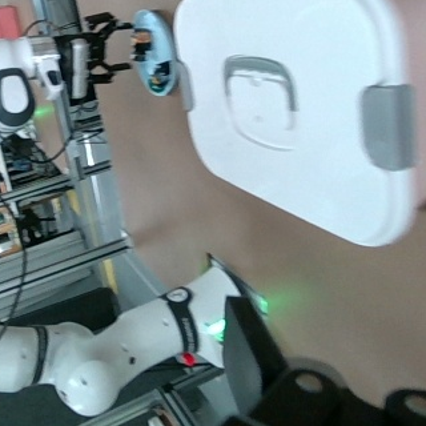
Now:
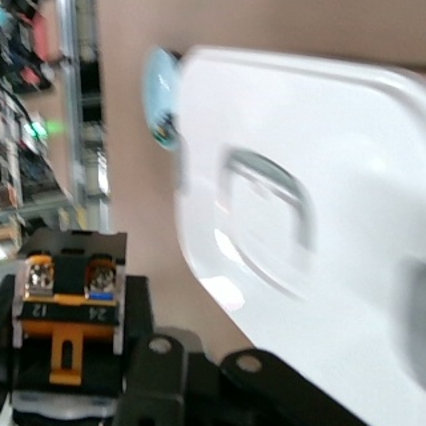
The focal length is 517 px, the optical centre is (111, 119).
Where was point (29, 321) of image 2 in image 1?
moved
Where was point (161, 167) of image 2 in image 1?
[158, 113]
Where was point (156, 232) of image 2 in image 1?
[161, 175]
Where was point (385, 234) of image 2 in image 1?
[343, 78]
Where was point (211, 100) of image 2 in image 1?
[205, 27]
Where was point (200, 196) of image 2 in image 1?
[206, 106]
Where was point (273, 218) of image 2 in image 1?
[267, 99]
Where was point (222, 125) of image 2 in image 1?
[217, 43]
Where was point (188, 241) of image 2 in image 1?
[201, 147]
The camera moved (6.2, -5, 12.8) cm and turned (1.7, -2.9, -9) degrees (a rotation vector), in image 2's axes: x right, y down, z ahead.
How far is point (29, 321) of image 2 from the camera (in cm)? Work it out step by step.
Same point in image 1: it moved, so can't triangulate
Estimated depth ≈ 12.8 cm
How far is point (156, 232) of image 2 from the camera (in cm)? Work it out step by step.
Same point in image 1: (161, 175)
Lens distortion: small
With the camera's turn undone = (161, 175) rotated by (-1.7, 2.9, 9) degrees = (177, 200)
Parallax in y = 200 - 232 = -32 px
Pixels from centre = 200 - 119 = 81 px
Depth = (focal length * move down - pixels from centre * move ahead) / parallax = (517 * (-5) - 81 * 12.8) / (-32) = (-2585 - 1036.8) / (-32) = -3621.8 / (-32) = 113.2 cm
